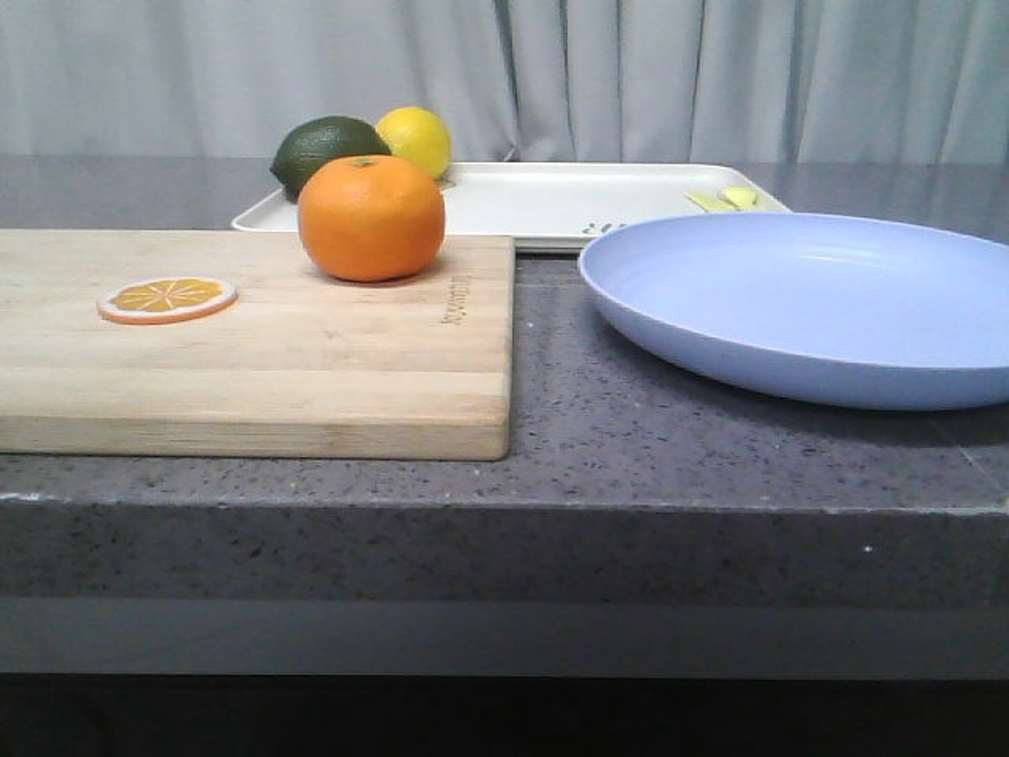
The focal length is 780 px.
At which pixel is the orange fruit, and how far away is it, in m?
(363, 218), 0.362 m
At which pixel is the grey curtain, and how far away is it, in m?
(508, 81), 0.799 m
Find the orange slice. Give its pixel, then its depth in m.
(130, 309), 0.334 m
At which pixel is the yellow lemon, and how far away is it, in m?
(412, 134), 0.638 m
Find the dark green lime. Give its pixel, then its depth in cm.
(312, 144), 58.4 cm
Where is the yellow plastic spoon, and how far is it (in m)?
(740, 197), 0.601 m
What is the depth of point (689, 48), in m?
0.782
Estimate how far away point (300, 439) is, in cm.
26.1
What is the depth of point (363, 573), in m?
0.254
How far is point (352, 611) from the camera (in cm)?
28.4
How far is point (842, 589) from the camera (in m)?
0.253
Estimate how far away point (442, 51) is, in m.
0.834
